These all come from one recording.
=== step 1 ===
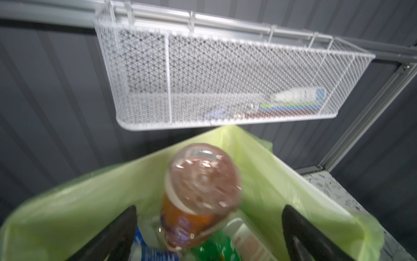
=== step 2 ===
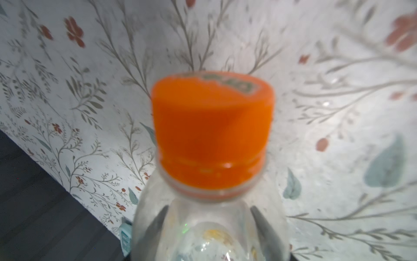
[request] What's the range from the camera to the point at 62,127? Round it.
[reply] About 7 in
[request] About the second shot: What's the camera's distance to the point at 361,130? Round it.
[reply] About 3 in
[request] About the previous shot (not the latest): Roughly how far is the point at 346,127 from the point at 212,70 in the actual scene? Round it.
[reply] About 26 in
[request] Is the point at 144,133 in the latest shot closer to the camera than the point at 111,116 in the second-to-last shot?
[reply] Yes
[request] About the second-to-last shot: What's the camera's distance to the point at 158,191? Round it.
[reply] About 9 in
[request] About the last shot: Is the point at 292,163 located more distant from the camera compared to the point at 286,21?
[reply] Yes
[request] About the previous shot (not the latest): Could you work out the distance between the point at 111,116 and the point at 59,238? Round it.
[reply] About 8 in
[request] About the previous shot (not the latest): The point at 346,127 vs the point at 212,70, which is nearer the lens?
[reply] The point at 212,70
